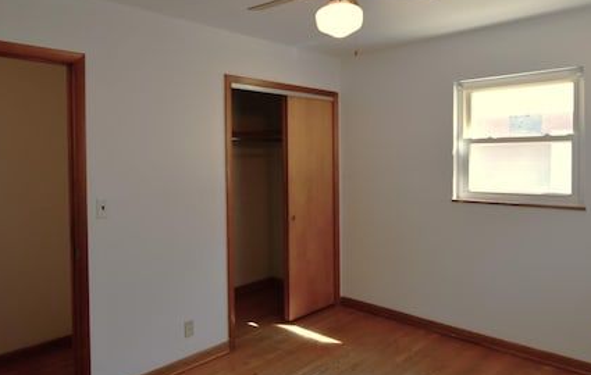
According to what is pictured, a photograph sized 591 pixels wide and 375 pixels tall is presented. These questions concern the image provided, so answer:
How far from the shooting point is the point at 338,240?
4284 mm

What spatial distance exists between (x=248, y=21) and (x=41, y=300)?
8.58ft

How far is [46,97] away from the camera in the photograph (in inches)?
134

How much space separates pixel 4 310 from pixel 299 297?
2.25 metres

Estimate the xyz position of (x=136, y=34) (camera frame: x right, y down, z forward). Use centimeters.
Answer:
(-100, -98, 278)

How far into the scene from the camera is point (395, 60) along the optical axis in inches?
147

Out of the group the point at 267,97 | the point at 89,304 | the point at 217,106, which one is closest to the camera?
the point at 89,304

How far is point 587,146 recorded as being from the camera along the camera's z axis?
2.73 meters

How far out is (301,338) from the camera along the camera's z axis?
3599 mm

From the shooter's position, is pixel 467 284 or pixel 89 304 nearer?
pixel 89 304

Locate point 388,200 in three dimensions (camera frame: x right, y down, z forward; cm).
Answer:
(85, 12, 387)

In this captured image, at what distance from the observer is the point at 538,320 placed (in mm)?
3028

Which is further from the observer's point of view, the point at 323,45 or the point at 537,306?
the point at 323,45

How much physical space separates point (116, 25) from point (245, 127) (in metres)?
2.10

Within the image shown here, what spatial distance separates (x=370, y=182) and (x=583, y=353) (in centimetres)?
205

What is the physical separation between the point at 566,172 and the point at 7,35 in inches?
137

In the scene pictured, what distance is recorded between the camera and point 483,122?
3334mm

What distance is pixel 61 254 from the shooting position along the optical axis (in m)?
3.53

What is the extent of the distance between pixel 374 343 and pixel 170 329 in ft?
5.13

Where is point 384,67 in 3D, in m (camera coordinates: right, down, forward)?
(0.81, -1.08, 3.83)

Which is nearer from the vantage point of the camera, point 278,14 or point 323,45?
point 278,14

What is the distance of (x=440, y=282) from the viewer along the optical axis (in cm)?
356

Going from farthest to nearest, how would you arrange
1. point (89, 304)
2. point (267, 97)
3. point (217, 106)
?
point (267, 97), point (217, 106), point (89, 304)
